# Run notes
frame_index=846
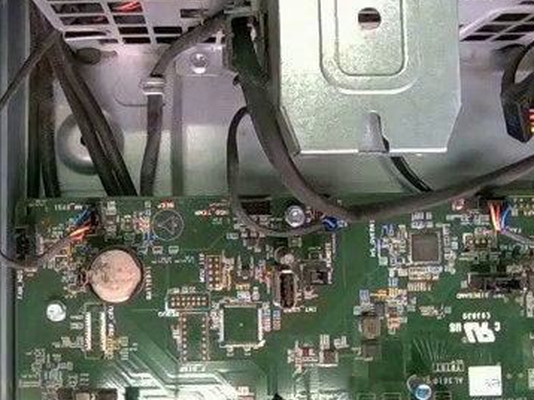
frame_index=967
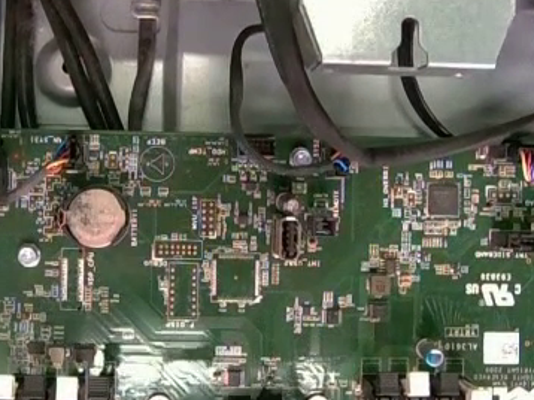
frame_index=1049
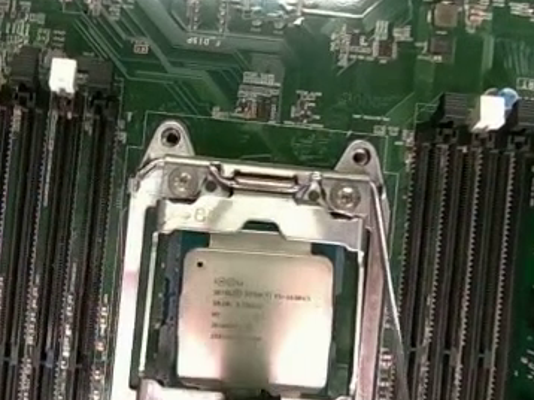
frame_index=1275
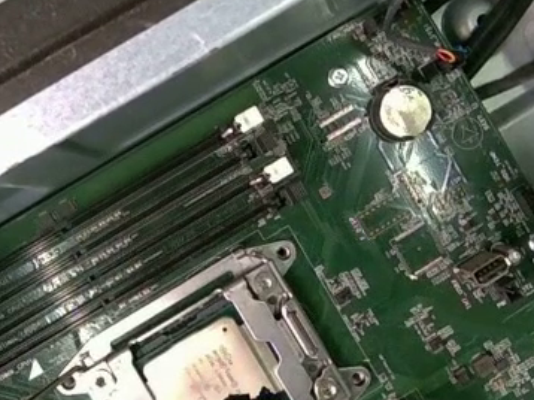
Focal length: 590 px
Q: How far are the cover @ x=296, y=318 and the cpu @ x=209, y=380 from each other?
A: 3.9 centimetres.
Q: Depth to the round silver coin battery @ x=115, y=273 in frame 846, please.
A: 22.3 centimetres.
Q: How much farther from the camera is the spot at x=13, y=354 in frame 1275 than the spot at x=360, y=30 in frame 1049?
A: 3.8 centimetres.
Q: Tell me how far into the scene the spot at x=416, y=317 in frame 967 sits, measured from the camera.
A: 21.9 centimetres.
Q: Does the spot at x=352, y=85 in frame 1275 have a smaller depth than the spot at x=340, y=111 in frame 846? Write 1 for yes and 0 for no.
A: 0
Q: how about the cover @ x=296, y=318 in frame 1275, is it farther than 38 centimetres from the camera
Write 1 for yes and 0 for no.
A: 0
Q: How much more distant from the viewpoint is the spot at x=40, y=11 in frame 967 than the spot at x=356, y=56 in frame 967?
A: 8.2 centimetres.
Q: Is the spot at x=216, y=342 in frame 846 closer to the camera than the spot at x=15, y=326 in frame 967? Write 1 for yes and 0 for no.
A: 0
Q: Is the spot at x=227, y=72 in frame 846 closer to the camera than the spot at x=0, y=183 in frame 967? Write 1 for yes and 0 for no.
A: 0
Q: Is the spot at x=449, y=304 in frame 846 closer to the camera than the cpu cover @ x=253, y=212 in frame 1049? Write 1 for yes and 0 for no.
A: 0
